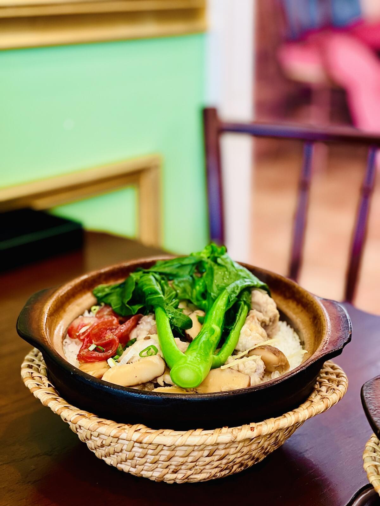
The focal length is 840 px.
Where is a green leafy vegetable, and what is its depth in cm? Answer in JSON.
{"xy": [198, 290], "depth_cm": 64.8}
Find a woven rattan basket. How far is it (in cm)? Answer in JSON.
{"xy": [183, 444], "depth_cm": 50.2}
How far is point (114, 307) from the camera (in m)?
0.639
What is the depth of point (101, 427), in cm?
51.3
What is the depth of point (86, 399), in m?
0.535
